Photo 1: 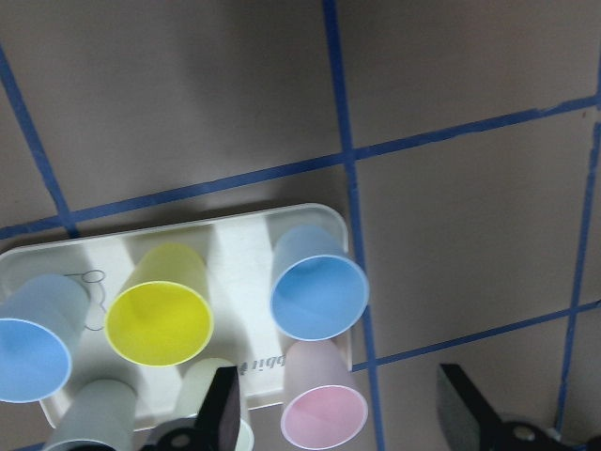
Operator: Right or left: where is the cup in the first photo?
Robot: left
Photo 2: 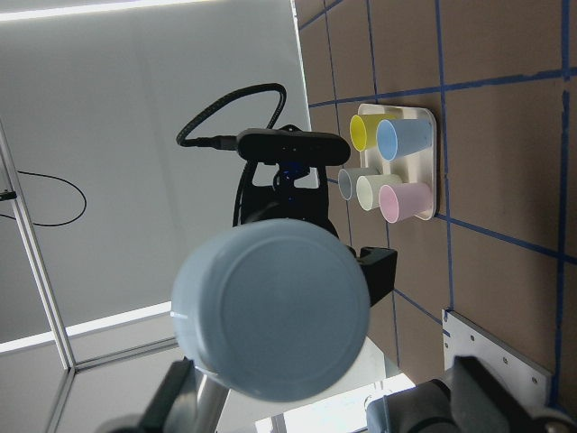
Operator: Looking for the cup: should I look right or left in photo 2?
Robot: right
